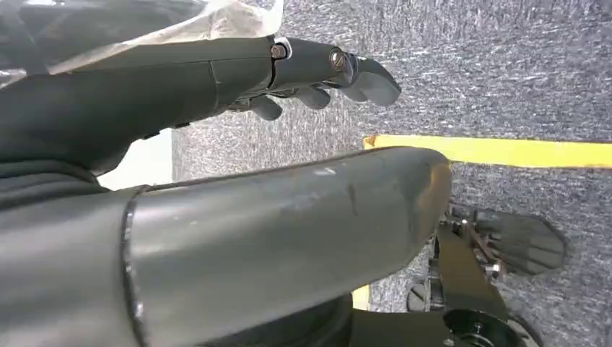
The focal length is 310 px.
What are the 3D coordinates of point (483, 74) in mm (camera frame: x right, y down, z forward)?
(293, -173, 524)

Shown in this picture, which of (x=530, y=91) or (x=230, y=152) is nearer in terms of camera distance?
(x=530, y=91)

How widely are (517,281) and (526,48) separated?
378 mm

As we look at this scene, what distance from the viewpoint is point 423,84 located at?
60.0 cm

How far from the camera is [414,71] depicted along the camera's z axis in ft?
1.999

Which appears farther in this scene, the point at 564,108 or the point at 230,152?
the point at 230,152

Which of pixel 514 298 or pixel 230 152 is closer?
pixel 514 298

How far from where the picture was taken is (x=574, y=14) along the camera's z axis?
17.24 inches

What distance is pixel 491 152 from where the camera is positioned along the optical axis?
1.719 feet

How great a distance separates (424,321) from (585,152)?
406mm

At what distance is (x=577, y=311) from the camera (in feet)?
1.522

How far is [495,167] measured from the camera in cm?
52.1

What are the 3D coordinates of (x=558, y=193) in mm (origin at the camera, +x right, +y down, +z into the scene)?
(377, 28, 465)

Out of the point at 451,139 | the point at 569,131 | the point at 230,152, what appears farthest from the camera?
the point at 230,152

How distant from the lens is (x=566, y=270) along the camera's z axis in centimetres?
46.7

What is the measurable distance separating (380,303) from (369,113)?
0.439 m

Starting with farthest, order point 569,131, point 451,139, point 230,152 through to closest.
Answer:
point 230,152 > point 451,139 > point 569,131

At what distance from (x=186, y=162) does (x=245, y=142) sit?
41.3cm

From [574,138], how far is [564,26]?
16.4cm

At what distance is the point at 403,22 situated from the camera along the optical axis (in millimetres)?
607

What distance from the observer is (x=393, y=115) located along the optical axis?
0.645m

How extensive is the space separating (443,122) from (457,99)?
46 mm

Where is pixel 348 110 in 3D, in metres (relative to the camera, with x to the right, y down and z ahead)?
(0.088, -0.152, 0.727)
